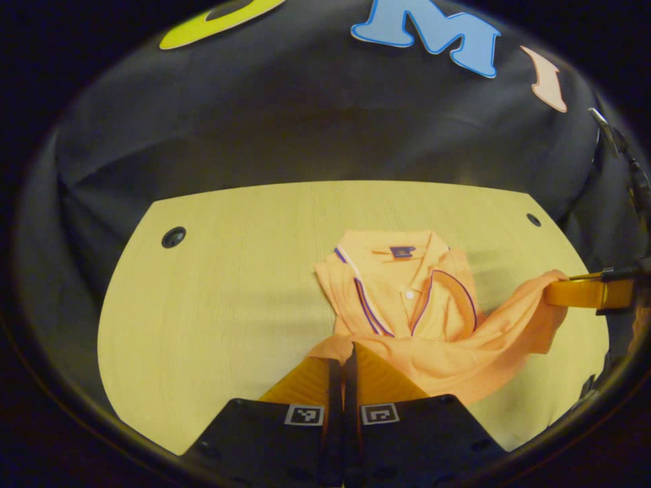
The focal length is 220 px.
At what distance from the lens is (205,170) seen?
397mm

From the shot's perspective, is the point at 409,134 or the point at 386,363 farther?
the point at 409,134

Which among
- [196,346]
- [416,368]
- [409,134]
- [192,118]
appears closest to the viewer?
[416,368]

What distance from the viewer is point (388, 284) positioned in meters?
0.28

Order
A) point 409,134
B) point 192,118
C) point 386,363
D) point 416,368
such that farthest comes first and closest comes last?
point 409,134 > point 192,118 > point 416,368 > point 386,363

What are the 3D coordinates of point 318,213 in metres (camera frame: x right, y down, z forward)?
(-0.013, -0.063, 0.396)

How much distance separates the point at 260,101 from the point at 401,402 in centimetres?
45.8

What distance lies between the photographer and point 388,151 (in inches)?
15.98

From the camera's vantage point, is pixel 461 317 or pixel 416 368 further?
pixel 461 317

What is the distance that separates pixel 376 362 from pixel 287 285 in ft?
0.65

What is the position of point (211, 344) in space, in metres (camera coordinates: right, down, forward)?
(-0.147, 0.143, 0.221)

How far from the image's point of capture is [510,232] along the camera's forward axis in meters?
0.36

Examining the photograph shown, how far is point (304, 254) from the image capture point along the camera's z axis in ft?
1.08

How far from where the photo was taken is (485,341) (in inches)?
6.03

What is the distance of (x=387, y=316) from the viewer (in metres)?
0.24

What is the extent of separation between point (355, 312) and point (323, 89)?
1.346 ft

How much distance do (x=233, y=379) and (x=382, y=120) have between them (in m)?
0.52

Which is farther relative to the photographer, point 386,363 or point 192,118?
point 192,118

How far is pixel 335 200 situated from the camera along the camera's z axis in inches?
16.57

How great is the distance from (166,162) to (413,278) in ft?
1.82

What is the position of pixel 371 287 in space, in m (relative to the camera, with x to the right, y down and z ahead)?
(0.060, 0.065, 0.274)

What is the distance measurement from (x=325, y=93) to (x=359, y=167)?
0.644 feet

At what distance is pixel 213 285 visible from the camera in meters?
0.29
